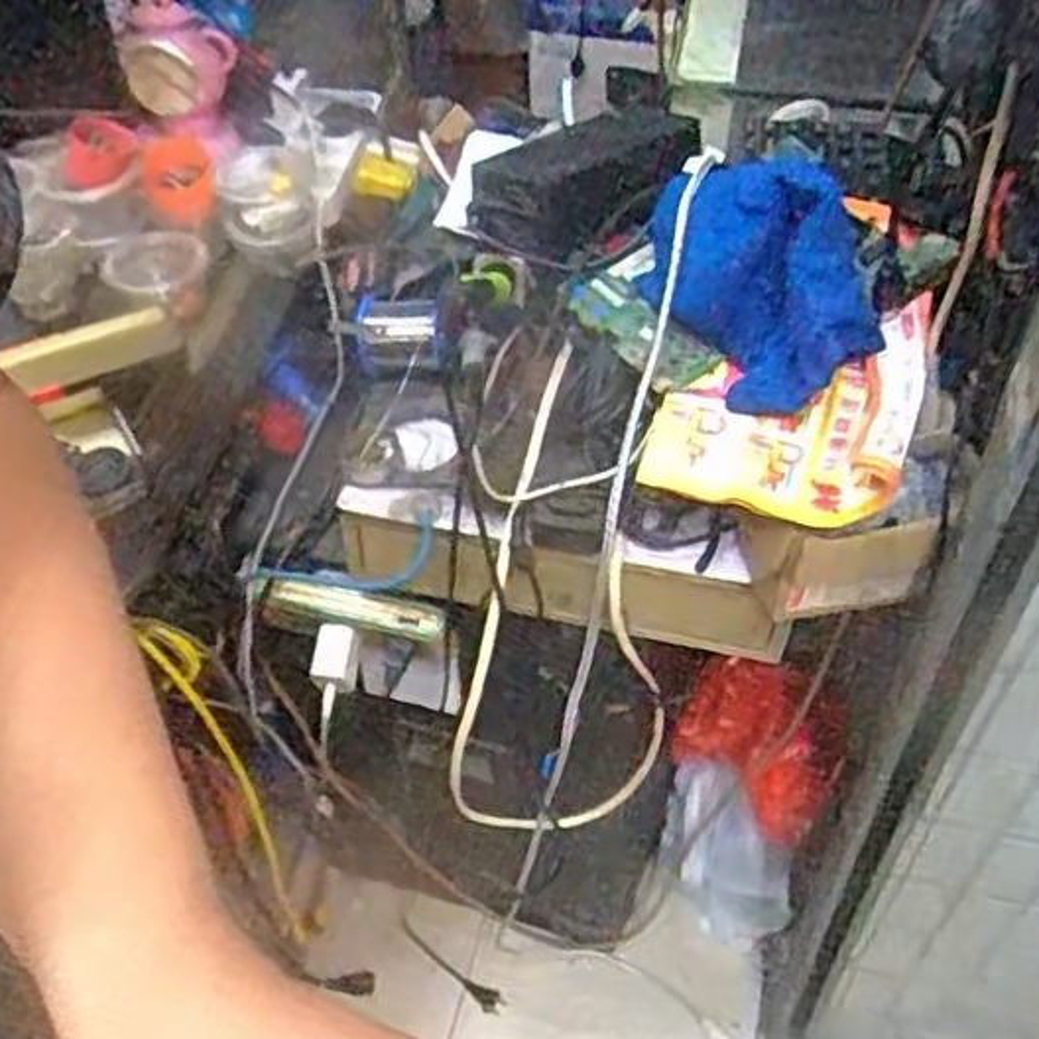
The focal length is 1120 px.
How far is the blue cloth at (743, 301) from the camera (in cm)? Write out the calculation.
Endpoints: (761, 157), (761, 417)
Actual span ≈ 16.6 cm
Span in the image = 417 − 157 = 260 px
Distance from the camera = focal length × actual span / span in the image = 1120 × 16.6 / 260 = 71.5 cm
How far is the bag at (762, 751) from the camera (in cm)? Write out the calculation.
Endpoints: (693, 681), (831, 793)
Actual span ≈ 16.7 cm
Span in the image = √((831 − 693)² + (793 − 681)²) = 178 px
Distance from the camera = focal length × actual span / span in the image = 1120 × 16.7 / 178 = 105.1 cm
